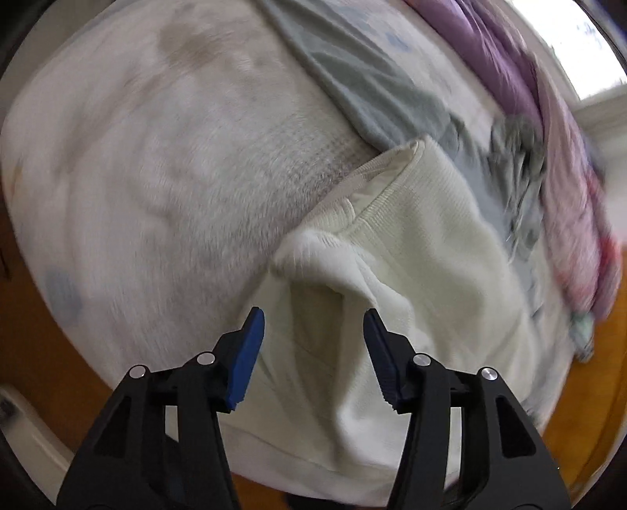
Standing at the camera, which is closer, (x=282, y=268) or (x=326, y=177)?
(x=282, y=268)

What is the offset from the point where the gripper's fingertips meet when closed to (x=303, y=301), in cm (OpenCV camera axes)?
(-0.6, -0.4, 2.4)

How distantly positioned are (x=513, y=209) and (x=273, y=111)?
39.4 cm

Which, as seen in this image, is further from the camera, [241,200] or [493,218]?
[493,218]

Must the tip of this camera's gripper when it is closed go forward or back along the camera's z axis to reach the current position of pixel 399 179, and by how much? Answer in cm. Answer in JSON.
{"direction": "forward", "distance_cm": 2.5}

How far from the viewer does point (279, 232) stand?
168 millimetres

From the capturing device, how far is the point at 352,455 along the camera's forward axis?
5.81 inches

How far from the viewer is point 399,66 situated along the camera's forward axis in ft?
0.782

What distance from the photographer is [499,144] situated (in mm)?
308

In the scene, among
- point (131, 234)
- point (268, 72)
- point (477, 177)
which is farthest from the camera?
point (477, 177)

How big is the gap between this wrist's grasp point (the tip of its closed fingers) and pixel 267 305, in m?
0.034

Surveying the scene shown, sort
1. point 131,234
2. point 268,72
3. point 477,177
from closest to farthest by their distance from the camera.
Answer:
point 131,234
point 268,72
point 477,177

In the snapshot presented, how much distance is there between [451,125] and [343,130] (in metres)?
0.175

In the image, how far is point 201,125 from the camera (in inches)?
6.16

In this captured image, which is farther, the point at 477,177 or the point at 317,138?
the point at 477,177

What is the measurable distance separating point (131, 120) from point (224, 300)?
0.566ft

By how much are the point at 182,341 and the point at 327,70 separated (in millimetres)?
270

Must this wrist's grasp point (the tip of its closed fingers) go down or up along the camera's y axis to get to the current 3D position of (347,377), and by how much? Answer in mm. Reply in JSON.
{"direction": "down", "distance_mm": 52}

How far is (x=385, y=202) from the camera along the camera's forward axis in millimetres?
156

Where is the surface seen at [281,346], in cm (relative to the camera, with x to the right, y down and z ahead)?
(-2.1, 6.2, 15.1)

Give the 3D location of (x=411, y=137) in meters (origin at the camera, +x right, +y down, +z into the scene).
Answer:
(0.104, -0.122, 0.217)

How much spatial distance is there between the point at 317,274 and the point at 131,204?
0.464 feet

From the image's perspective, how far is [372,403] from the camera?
16.1 centimetres

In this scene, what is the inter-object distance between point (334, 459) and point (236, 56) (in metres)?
0.383

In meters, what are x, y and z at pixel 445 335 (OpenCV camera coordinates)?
(0.116, 0.071, 0.178)

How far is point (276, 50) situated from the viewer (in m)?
0.184

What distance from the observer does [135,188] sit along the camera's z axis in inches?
5.40
